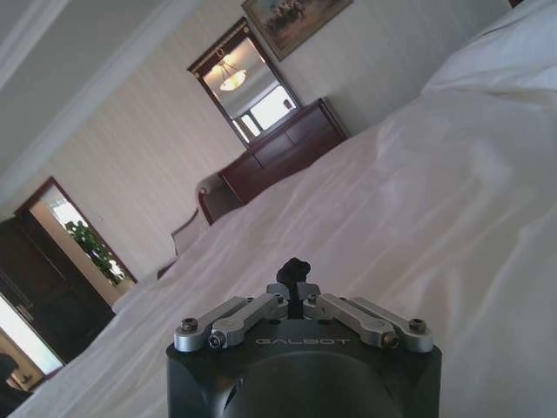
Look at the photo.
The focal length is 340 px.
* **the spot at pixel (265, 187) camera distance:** 312.1 cm
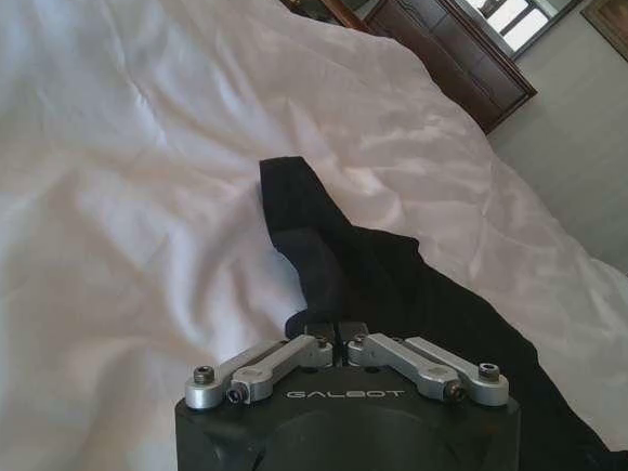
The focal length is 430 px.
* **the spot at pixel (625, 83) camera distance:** 286.4 cm
